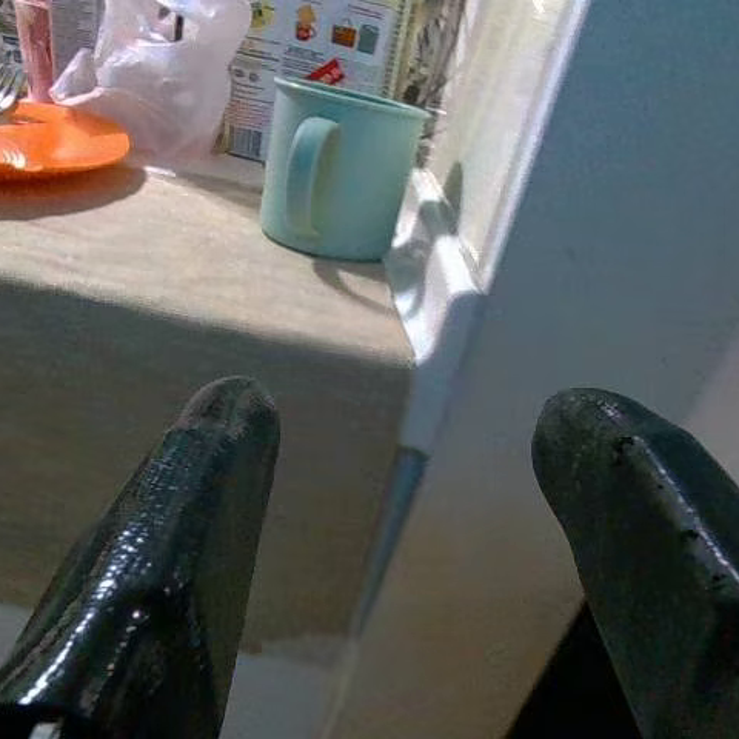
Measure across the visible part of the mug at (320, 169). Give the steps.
Actual span ≈ 7.4 cm
Opposite edges: (265, 157), (404, 189)
Apparent span = √((404 - 265)² + (189 - 157)²) = 143 px
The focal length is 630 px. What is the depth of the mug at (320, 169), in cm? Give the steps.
Distance from the camera = focal length · actual span / apparent span = 630 · 7.4 / 143 = 32.6 cm
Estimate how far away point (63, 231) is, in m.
0.282
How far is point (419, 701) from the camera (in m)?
0.325
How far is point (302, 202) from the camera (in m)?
0.310
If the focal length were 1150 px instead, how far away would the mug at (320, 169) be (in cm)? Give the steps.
Distance from the camera = focal length · actual span / apparent span = 1150 · 7.4 / 143 = 59.5 cm
